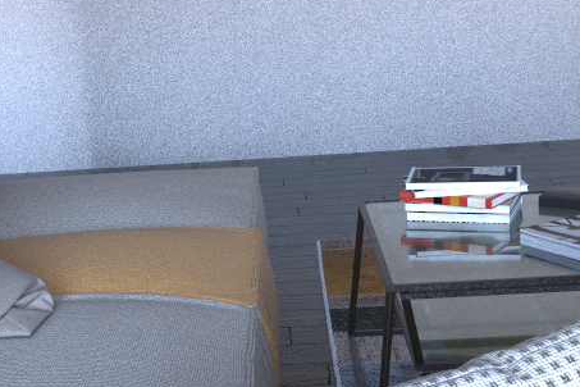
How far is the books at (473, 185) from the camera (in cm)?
278.2
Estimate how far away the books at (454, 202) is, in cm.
279.5
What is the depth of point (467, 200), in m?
2.76
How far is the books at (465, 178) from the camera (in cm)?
277.8
